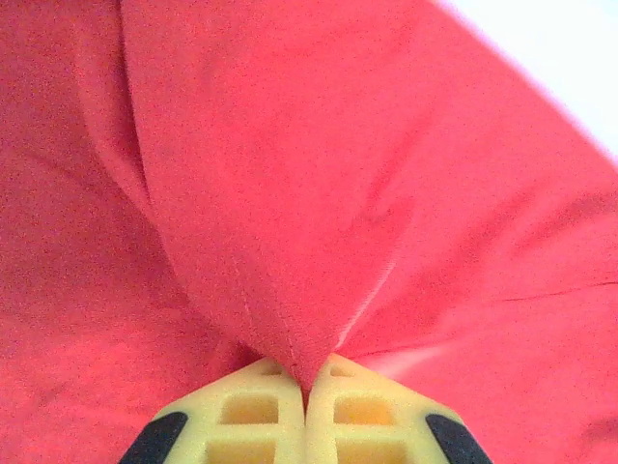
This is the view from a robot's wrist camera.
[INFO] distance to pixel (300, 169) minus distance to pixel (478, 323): -0.03 m
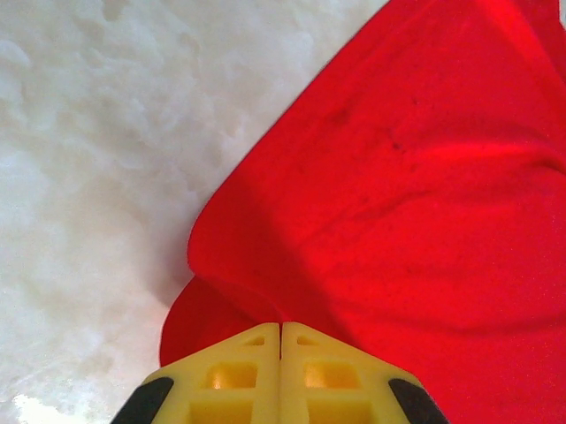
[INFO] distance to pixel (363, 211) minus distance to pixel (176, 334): 0.05 m
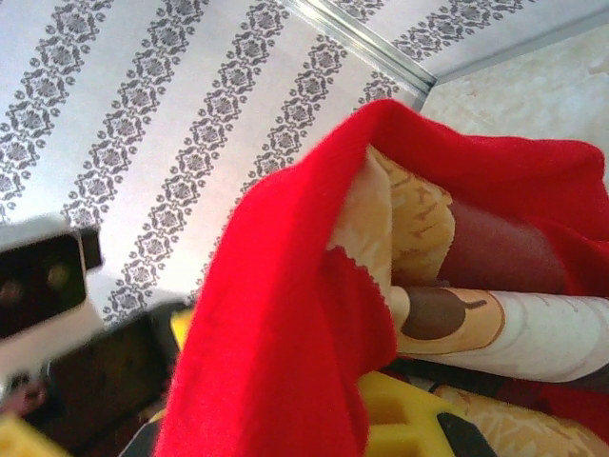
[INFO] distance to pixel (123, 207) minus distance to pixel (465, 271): 0.59 m
